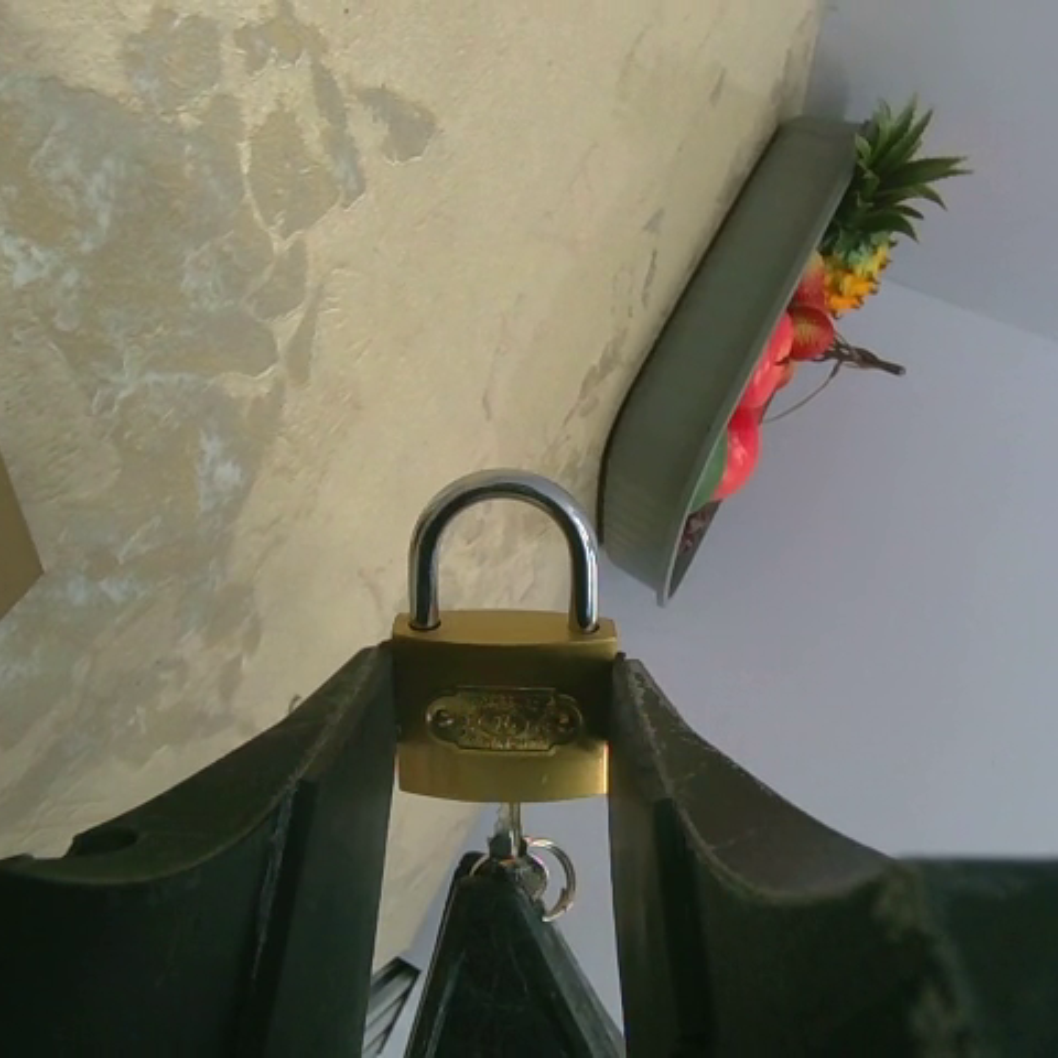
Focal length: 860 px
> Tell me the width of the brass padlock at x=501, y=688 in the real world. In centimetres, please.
3.6 cm
